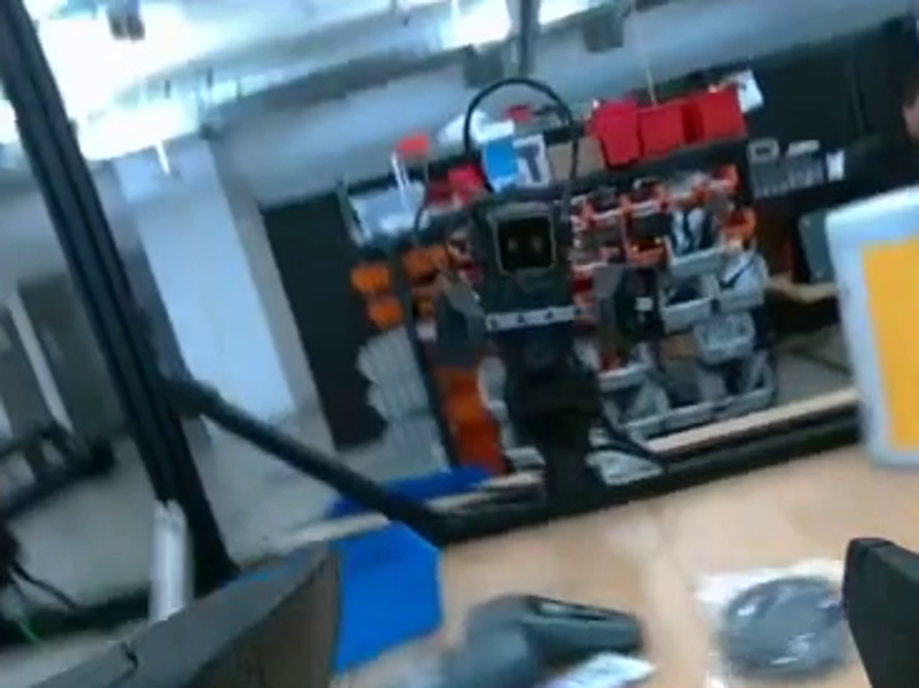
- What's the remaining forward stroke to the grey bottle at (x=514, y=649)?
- 30.8 centimeters or so.
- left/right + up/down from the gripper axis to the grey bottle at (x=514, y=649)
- Move 0.9 centimeters left and 22.9 centimeters down.
